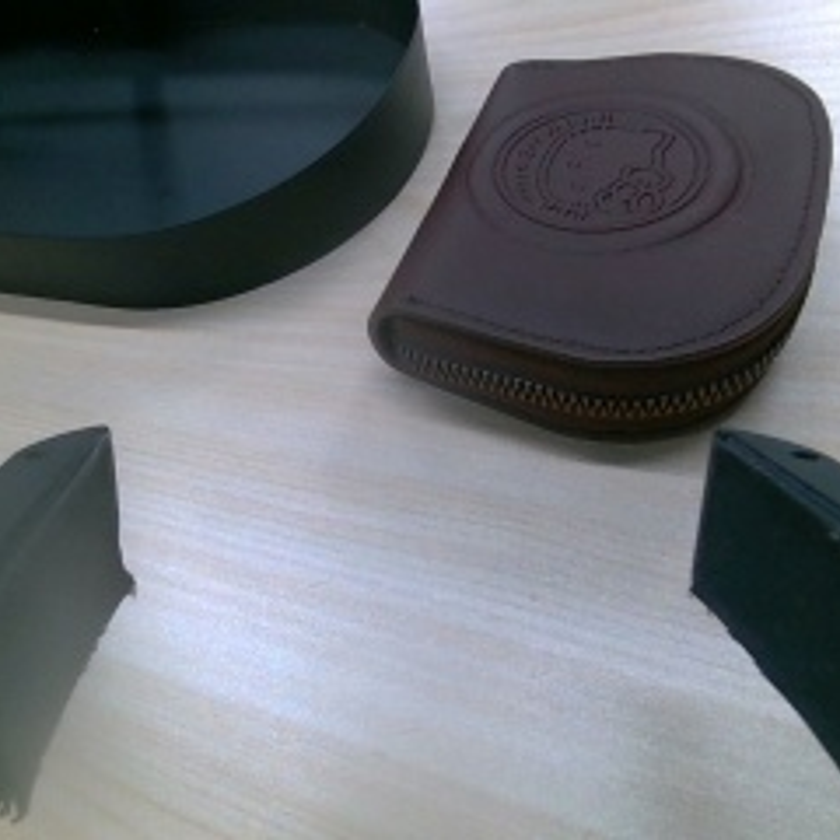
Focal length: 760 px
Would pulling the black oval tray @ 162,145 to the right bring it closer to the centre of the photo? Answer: yes
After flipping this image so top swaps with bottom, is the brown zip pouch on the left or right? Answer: right
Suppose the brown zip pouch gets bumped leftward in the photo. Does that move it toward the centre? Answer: yes
